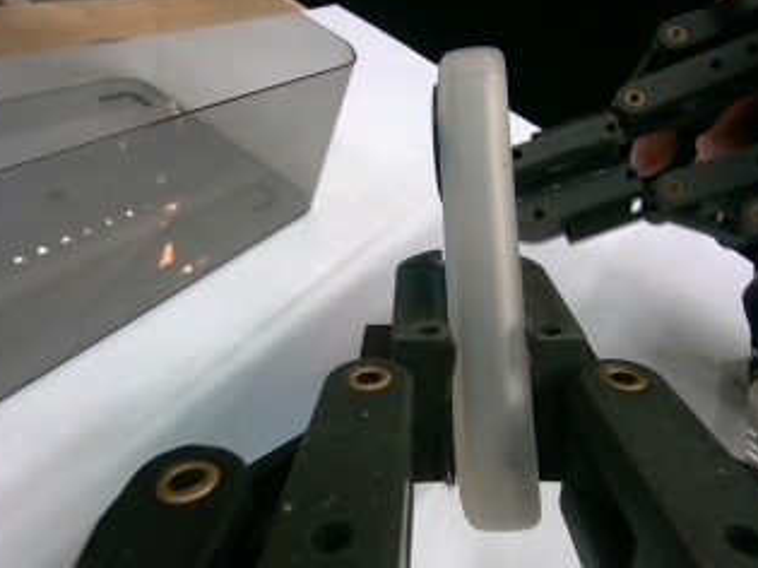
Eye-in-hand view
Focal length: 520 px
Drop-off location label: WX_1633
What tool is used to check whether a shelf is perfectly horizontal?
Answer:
A spirit level
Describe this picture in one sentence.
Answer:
A dark gripper holds a pale, slim object with rounded corners upright over a white surface, with a see-through grey container on the left and another dark jointed mechanism on the right.
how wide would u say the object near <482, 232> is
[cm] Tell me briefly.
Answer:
Approximately 1.1 centimetres.
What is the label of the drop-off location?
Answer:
The drop-off location is labelled WX_1633.
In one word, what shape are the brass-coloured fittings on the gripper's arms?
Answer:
Round
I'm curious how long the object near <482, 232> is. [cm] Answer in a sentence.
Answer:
It comes to about 7.8 centimetres.
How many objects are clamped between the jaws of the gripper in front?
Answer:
Just one
